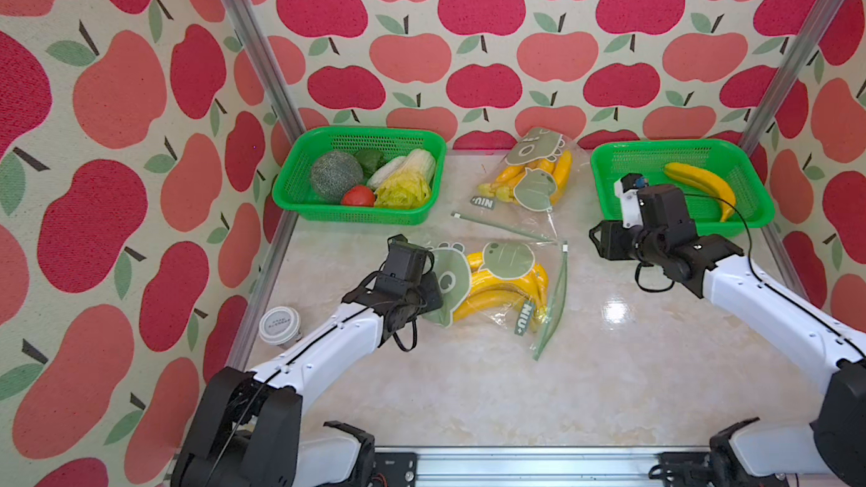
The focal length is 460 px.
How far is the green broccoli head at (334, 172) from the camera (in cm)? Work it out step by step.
Endpoints: (317, 155), (350, 188)
Real size: about 10.4 cm
Size in the image = sqrt((350 - 317)^2 + (188 - 155)^2) = 47 px
Distance from the camera = focal length * real size / size in the image = 460 * 10.4 / 47 = 101.8 cm
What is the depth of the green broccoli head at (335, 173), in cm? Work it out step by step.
Endpoints: (317, 191), (353, 155)
Real size: about 11.4 cm
Size in the image = sqrt((353 - 317)^2 + (191 - 155)^2) = 51 px
Distance from the camera = focal length * real size / size in the image = 460 * 11.4 / 51 = 102.8 cm
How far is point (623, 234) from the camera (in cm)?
76.7
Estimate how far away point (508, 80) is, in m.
1.109
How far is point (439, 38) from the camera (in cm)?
102.7
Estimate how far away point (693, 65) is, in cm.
107.0
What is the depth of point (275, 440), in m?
0.417
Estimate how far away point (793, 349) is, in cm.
49.2
